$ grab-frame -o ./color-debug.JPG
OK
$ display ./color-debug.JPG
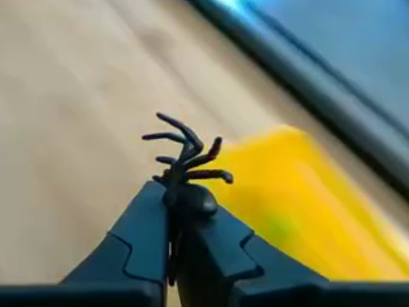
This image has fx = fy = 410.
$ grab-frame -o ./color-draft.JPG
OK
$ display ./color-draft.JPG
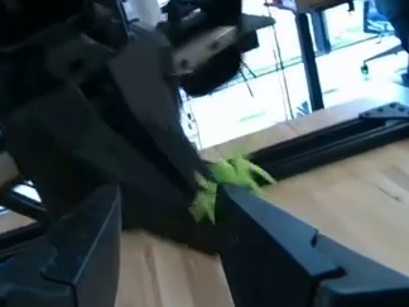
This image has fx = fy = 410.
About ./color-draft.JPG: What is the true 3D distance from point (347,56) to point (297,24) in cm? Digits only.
121
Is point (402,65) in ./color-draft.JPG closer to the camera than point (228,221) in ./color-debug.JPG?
no
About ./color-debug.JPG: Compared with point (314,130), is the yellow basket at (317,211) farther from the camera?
no
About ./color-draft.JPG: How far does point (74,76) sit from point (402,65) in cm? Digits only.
338
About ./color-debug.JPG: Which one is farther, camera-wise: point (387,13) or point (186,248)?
point (387,13)
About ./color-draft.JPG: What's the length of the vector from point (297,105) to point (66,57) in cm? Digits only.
294
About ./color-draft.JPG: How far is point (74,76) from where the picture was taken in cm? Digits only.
15
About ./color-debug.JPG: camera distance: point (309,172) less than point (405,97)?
yes
